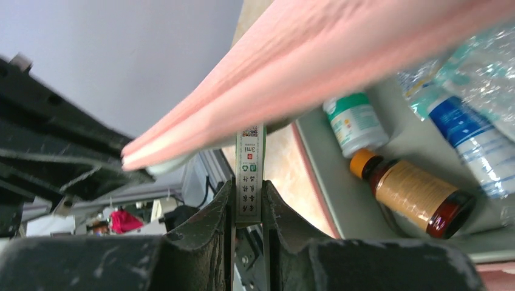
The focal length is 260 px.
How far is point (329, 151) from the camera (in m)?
0.272
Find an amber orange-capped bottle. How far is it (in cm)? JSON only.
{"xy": [415, 194], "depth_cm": 20.6}
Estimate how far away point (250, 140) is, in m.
0.132
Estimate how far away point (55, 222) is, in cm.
67.2
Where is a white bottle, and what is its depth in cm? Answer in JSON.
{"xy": [356, 127], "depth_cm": 25.2}
